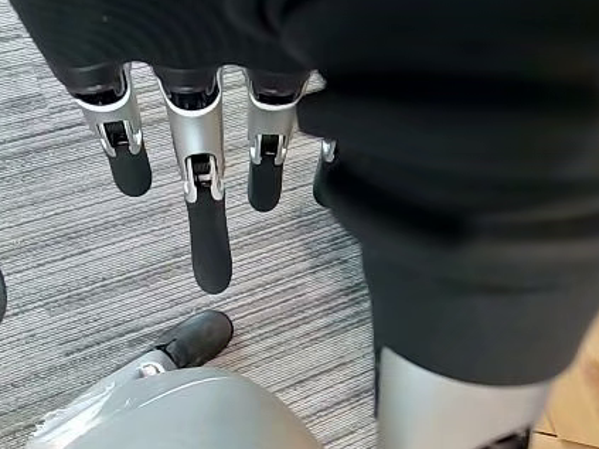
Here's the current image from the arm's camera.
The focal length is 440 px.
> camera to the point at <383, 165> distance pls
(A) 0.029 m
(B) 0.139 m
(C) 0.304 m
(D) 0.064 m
D
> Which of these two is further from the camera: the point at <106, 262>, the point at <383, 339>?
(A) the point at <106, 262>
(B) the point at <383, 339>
A
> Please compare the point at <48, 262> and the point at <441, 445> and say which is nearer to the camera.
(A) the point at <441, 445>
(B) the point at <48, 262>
A
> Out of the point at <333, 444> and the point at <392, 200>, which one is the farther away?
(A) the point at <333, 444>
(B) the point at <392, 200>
A
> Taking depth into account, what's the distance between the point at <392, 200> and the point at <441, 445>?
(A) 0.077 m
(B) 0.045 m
B
